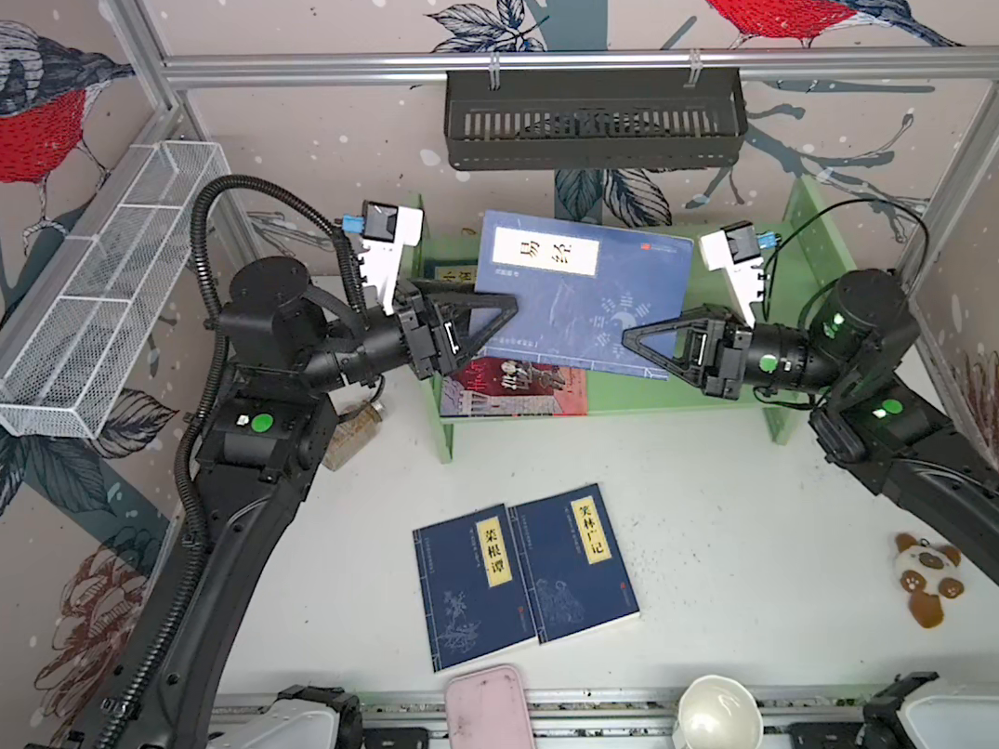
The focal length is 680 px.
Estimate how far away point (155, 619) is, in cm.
41.9
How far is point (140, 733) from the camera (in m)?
0.388
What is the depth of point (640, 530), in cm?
92.6
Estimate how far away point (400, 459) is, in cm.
99.5
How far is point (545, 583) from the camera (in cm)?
86.8
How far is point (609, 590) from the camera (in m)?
0.856
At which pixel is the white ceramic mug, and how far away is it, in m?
(718, 725), 0.759 m
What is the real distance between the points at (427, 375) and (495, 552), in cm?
41.2
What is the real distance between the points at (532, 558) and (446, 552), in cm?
11.5
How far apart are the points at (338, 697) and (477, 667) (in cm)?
18.5
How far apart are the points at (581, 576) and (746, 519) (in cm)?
24.5
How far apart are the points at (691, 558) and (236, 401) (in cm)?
62.0
